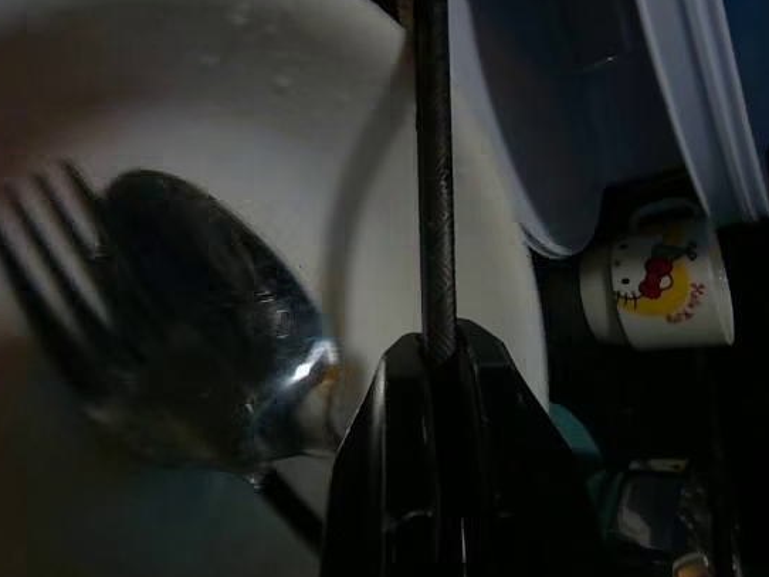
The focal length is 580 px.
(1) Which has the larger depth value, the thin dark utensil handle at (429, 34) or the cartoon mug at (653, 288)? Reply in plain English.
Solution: Comparing the thin dark utensil handle at (429, 34) with the cartoon mug at (653, 288), the object at greater depth is the cartoon mug.
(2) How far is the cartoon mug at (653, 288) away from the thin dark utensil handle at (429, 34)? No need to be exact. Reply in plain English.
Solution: In the real scene, the cartoon mug at (653, 288) and the thin dark utensil handle at (429, 34) are separated by 30 centimeters, point to point.
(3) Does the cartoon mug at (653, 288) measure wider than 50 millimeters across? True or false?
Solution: true
